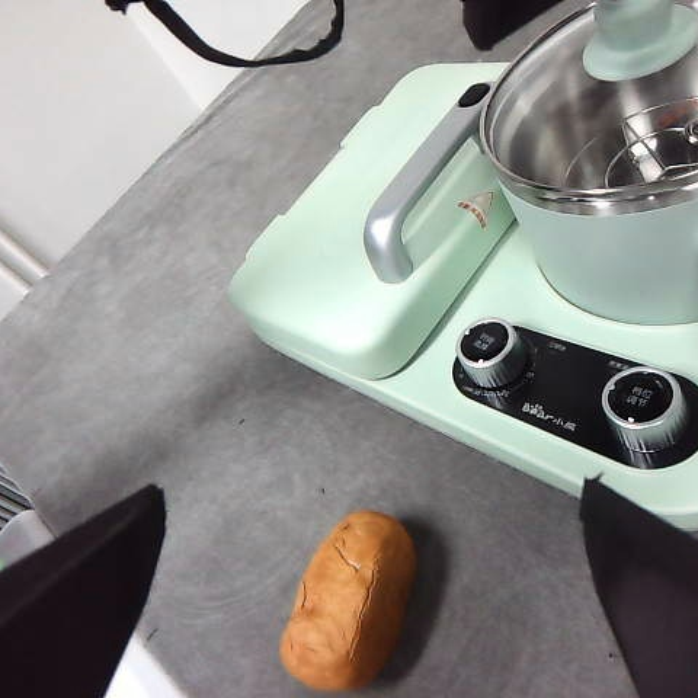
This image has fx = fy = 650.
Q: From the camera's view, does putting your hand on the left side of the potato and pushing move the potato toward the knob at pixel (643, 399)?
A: yes
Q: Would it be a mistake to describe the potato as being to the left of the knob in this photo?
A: no
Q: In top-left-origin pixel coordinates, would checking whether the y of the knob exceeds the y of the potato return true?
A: no
